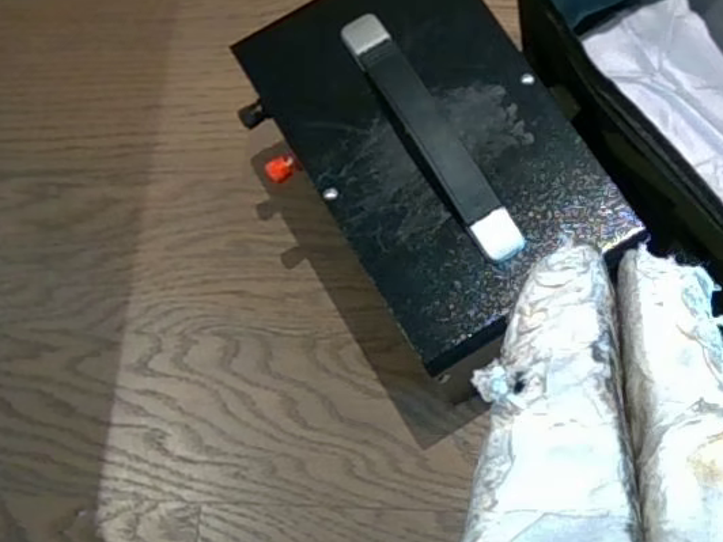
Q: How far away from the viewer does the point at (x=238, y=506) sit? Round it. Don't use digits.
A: Sixty-eight centimetres
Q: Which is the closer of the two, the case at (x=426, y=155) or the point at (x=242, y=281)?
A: The case at (x=426, y=155)
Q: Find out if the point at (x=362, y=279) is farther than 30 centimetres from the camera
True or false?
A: True
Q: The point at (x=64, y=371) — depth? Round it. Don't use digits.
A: Seventy-four centimetres
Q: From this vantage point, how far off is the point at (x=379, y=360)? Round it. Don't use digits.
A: Sixty-nine centimetres
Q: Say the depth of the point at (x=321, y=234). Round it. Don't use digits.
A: Seventy-three centimetres
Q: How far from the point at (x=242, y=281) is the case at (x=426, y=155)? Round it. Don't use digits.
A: Twenty-three centimetres
